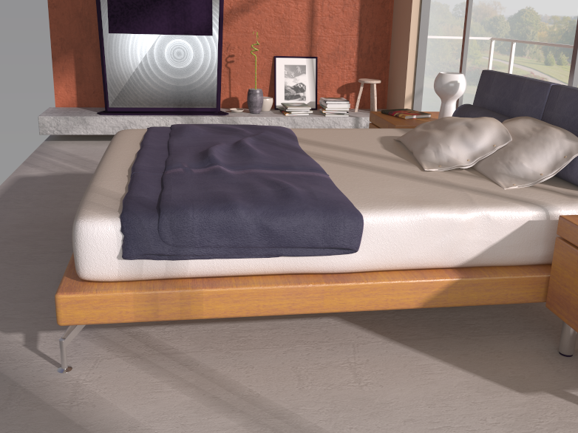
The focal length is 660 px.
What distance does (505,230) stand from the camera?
102 inches

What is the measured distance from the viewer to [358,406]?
2.25 meters

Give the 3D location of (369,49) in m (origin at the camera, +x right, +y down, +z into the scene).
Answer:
(0.87, -1.79, 6.98)

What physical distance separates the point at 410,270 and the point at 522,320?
675 mm

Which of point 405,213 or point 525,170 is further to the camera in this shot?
point 525,170

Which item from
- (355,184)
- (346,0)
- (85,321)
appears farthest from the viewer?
(346,0)

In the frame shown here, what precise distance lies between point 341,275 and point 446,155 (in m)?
1.02

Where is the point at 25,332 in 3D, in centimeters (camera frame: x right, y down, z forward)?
(-107, 47, 269)

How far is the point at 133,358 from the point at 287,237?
2.47ft

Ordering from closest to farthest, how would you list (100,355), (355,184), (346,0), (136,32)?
1. (100,355)
2. (355,184)
3. (136,32)
4. (346,0)

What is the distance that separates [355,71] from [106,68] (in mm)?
2596

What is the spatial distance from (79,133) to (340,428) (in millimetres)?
4836

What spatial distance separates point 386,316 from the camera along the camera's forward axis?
9.55 ft

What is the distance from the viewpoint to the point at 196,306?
2.42 meters

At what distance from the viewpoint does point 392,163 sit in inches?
129

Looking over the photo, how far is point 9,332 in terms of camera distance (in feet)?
8.80

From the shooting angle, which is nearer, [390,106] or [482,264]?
[482,264]

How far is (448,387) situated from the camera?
2.38 meters

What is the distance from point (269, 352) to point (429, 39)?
2233 cm

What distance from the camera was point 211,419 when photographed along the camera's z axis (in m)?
2.16

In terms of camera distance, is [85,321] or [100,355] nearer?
[85,321]

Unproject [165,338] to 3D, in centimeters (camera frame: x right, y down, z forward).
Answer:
(-50, 49, 267)

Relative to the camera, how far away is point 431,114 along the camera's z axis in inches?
193
